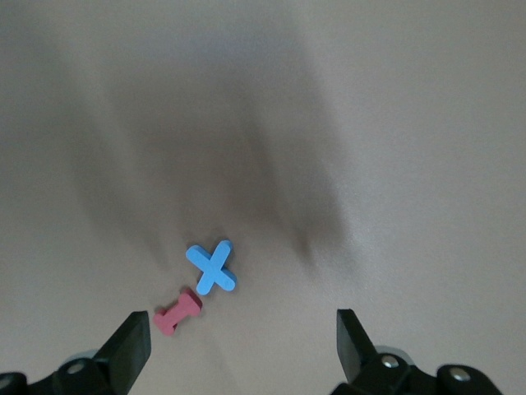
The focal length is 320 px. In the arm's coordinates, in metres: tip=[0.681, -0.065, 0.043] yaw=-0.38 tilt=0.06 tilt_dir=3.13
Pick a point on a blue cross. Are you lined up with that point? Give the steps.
Blue cross: pixel (209, 263)
Where the gripper would land: (251, 281)
Gap right in the image ≈ -0.026 m
Gap up in the image ≈ 0.013 m
Image right, in the arm's axes = (cos(yaw), sin(yaw)) = (cos(-0.38), sin(-0.38)) = (0.929, -0.371)
Image up, in the arm's axes = (-sin(yaw), cos(yaw)) = (0.371, 0.929)
Move = gap right × image right + gap up × image up = -0.026 × (0.929, -0.371) + 0.013 × (0.371, 0.929) = (-0.019, 0.022) m
Target = tip + move = (0.681, -0.065) + (-0.019, 0.022) = (0.662, -0.043) m
Length of the move = √((-0.019)² + 0.022²) = 0.029 m
Lined up (within 0.02 m)? 0.029 ≥ 0.02, so no
